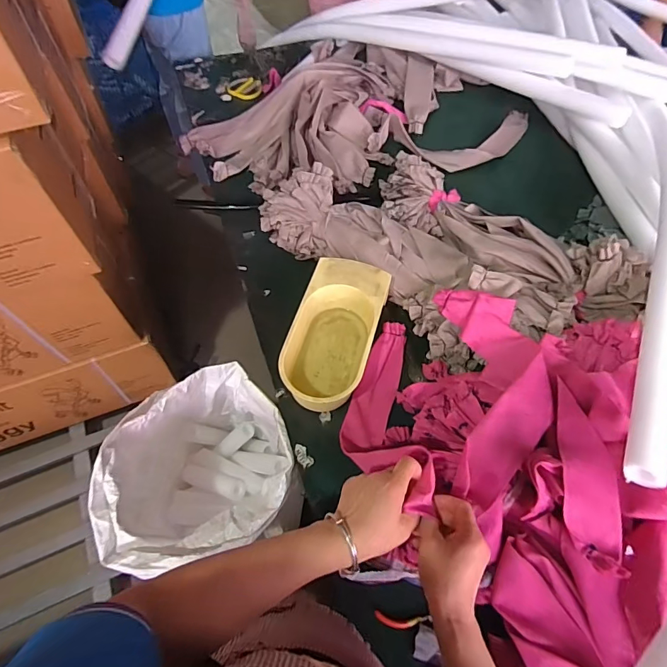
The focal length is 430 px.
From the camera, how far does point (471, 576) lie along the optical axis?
441 millimetres

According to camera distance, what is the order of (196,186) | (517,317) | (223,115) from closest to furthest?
(517,317) < (223,115) < (196,186)

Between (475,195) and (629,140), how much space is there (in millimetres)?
321

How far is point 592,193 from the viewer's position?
0.95m

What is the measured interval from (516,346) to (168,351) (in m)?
1.06

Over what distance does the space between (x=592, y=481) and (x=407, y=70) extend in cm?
110.3

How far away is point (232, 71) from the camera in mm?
1225

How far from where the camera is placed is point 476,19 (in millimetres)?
1363

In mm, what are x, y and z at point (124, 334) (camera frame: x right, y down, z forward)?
(-501, 2, 1030)

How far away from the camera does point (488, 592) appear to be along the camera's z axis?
1.800 ft

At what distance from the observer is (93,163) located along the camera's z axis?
3.396 feet

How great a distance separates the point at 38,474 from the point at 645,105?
183.0 centimetres

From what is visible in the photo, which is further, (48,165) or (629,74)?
(629,74)

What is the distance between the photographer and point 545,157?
1.07 meters

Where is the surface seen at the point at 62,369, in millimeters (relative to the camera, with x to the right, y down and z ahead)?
(-639, 85, 1012)

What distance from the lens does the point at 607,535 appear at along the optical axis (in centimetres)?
51.2

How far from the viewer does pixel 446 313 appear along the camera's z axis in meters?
0.76

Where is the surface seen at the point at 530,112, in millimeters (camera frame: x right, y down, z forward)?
(531, -596, 1158)

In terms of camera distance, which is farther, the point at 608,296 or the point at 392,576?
the point at 608,296

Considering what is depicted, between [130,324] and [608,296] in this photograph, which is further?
[130,324]

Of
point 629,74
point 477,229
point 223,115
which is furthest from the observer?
point 223,115

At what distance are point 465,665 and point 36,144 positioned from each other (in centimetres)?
91.8

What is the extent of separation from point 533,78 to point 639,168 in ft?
1.36
